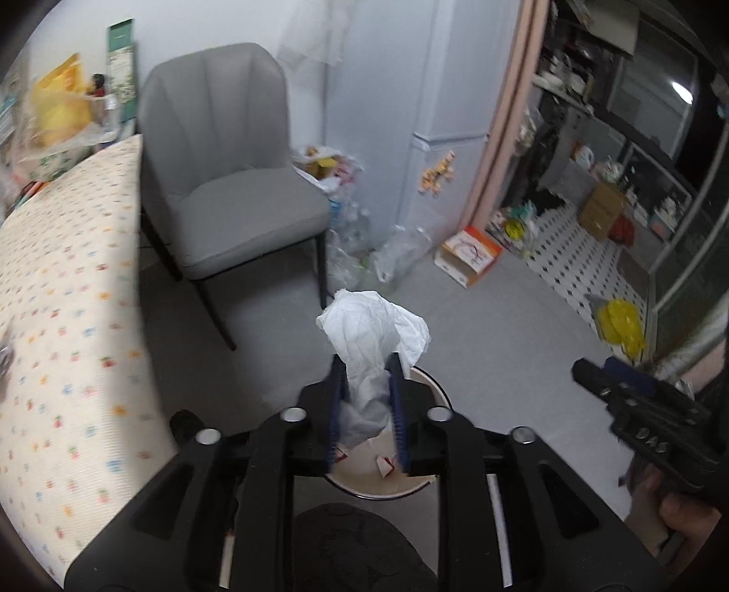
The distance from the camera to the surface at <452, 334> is 40 in.
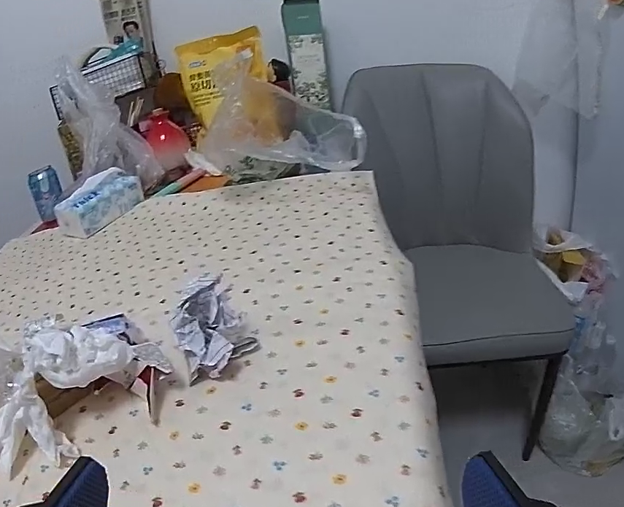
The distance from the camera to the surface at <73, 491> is 3 in.
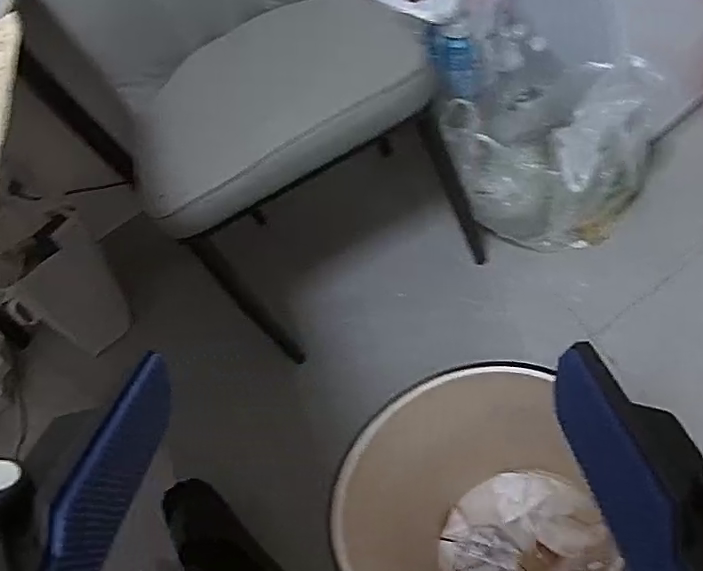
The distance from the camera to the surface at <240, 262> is 50 in.
